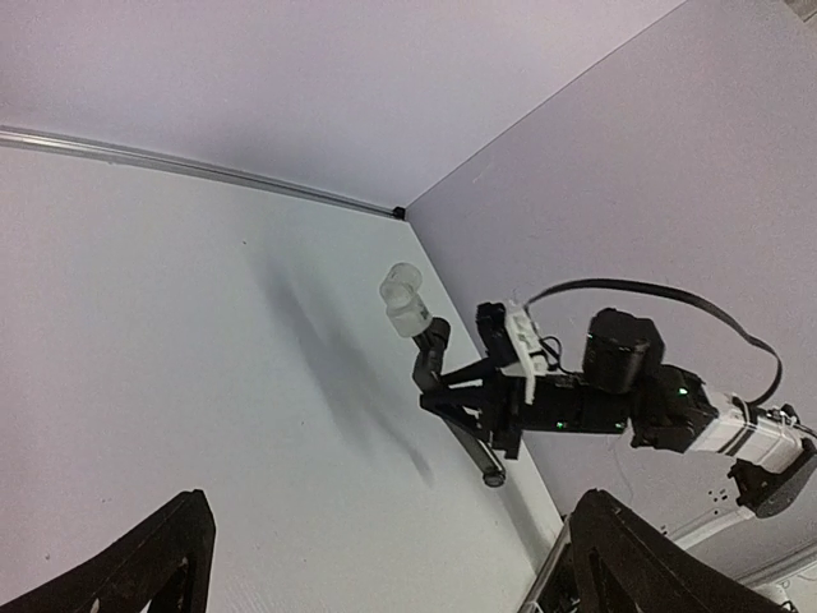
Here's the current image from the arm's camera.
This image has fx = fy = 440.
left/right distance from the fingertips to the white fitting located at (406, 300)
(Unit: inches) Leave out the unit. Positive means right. +0.3
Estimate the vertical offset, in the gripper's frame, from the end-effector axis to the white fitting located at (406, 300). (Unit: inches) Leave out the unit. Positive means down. +4.1
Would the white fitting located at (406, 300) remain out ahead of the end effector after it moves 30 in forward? no
